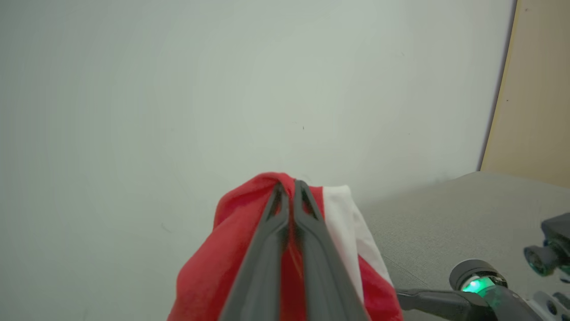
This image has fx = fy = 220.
### From where this photo was taken, how far away is the seat at [453, 214] (cm)? Roughly is fine. Just the number.
62

### What is the distance between the camera and the point at [77, 225] (cm)? Roughly is fine. Just the number.
44

### distance from camera to the point at [416, 150] (cm)? Roughly is fine. Just the number.
100

